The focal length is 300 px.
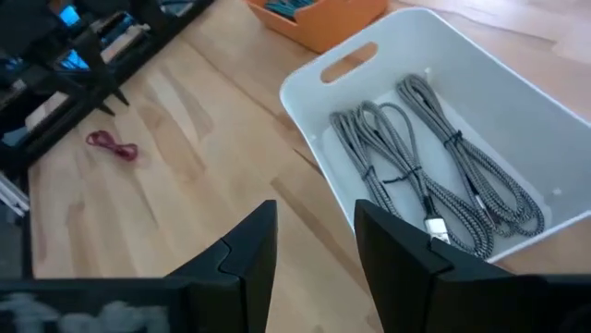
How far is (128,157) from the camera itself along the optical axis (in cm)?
42.9

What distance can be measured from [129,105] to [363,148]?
42.7 cm

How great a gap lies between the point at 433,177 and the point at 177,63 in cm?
45.4

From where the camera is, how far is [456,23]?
0.32 m

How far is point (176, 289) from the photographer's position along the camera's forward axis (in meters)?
0.04

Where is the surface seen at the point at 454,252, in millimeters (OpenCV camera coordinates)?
(36, 20, 68)

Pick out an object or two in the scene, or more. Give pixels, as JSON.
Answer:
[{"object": "red cable", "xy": [114, 146]}]

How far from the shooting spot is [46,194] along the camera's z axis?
1.585 ft

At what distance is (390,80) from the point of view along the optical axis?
29.6cm

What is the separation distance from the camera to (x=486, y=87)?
0.695ft

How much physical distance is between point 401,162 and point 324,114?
0.296 ft

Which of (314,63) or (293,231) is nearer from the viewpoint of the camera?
(314,63)

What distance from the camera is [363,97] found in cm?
30.4

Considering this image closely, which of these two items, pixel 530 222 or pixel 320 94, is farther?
pixel 320 94

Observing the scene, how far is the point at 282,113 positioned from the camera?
1.183 feet

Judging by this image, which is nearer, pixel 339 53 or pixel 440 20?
pixel 440 20

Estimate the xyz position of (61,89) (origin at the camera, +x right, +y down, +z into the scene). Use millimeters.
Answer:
(-255, -82, 325)

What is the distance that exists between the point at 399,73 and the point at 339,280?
0.20m
